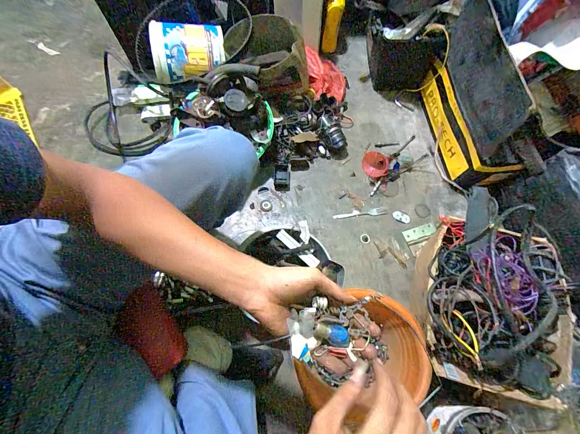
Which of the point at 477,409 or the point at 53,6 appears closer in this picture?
the point at 477,409

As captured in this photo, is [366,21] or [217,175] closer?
[217,175]

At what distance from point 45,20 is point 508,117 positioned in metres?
1.571

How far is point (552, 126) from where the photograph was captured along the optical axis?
0.677m

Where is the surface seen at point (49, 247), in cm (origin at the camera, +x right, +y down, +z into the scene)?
(-33.1, 4.2, 38.0)

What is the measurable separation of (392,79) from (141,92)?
82.6cm

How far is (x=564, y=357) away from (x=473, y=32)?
0.782 metres

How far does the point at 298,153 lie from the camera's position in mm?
866

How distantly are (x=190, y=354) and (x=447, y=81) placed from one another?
1011 mm

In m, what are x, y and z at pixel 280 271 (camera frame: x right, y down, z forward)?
(-0.011, 0.068, 0.342)

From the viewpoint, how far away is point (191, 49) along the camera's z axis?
0.741 metres

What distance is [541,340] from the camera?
18.92 inches

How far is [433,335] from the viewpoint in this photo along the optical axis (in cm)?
51.7

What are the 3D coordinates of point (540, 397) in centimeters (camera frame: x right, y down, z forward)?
(42.7, 30.7, 46.9)

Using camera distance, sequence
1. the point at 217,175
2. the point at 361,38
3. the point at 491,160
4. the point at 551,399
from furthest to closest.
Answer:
the point at 361,38
the point at 491,160
the point at 551,399
the point at 217,175

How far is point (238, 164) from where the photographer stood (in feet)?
1.396

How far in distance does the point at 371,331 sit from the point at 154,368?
38.9 centimetres

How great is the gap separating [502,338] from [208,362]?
21.61 inches

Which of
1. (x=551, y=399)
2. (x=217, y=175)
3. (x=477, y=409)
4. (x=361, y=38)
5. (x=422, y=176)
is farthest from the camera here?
(x=361, y=38)

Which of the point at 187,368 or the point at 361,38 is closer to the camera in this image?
the point at 187,368

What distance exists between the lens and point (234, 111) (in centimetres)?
70.0

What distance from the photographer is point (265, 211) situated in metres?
0.815

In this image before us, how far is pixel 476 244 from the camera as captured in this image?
0.552m
